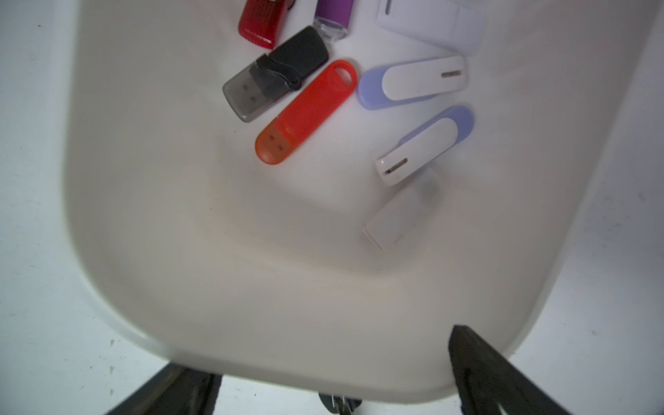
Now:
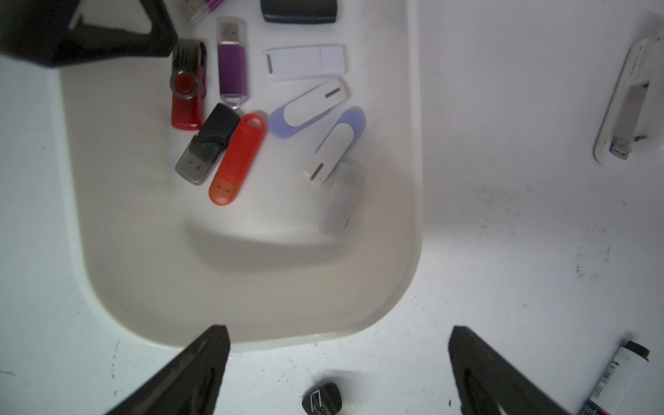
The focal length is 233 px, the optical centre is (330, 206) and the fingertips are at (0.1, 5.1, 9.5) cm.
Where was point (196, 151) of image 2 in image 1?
[258, 77]
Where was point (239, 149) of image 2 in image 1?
[313, 101]
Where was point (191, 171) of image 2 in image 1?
[242, 100]
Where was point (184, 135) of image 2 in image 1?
[250, 49]
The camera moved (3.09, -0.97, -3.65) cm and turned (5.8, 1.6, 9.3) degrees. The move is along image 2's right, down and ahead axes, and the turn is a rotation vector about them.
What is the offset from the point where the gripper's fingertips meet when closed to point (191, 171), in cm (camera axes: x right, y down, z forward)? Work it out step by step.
Same point in image 1: (242, 100)
Lens distortion: small, but non-square pixels can throw off triangulation
Depth by eye ~ 16.3 cm
Right of the camera ~ -9.7 cm
Down from the camera ~ -2.3 cm
From the fingertips = (right, down, depth) - fingertips = (-9.7, -2.3, 16.3) - (0.1, 5.1, 9.5) = (-9.8, -7.4, 6.8) cm
Between the fingers? no
